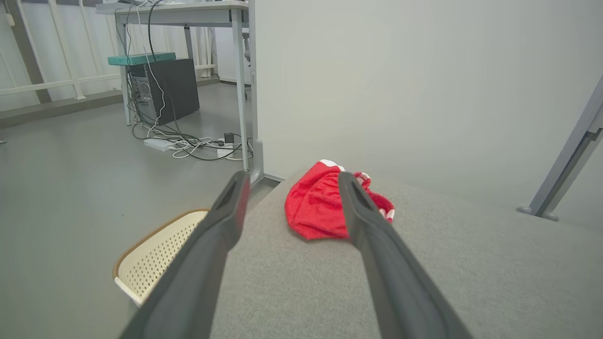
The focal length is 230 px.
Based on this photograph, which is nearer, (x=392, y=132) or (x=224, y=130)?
(x=392, y=132)

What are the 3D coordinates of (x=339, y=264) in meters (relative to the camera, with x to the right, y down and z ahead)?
(0.055, 0.144, 0.322)

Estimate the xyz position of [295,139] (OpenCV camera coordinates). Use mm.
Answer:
(-21, -96, 960)

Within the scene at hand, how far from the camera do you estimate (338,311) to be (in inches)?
10.50

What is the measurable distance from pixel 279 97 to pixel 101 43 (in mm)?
2981

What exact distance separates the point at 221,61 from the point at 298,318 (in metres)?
3.849

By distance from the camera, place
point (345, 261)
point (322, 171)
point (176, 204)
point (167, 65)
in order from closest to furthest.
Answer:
1. point (345, 261)
2. point (322, 171)
3. point (176, 204)
4. point (167, 65)

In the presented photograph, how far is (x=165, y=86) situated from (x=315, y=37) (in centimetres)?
161.2

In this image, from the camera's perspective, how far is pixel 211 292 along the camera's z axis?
6.4 centimetres

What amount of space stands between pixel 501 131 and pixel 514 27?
26.4 centimetres

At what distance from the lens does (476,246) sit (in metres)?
0.347

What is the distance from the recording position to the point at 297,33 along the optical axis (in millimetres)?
777

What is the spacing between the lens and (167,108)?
194.1 cm

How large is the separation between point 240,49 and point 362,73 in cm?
52.5

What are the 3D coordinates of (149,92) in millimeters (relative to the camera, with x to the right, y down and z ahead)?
(-1179, -545, 1771)

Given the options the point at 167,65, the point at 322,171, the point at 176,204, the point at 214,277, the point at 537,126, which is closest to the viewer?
the point at 214,277

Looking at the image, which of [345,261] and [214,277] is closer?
[214,277]

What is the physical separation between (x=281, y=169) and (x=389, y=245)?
3.315 feet

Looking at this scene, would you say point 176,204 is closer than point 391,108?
No

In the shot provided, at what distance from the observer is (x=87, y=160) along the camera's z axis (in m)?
1.475

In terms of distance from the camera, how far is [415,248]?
343 mm

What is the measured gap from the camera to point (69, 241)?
895mm

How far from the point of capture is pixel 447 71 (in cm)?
63.3
